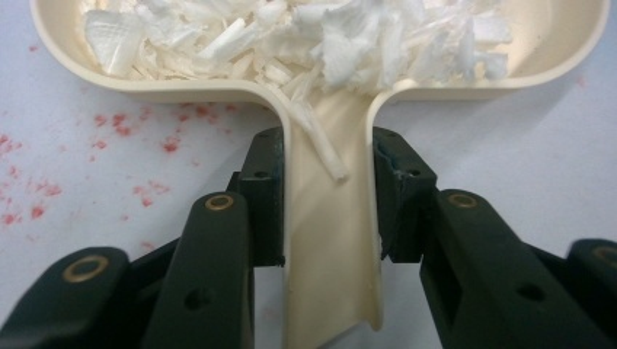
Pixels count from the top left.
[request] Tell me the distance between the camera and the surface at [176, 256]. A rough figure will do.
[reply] 2 inches
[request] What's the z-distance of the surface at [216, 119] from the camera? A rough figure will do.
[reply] 4 inches
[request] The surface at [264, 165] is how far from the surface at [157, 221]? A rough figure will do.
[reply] 2 inches
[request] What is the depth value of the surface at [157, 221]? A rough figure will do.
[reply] 4 inches
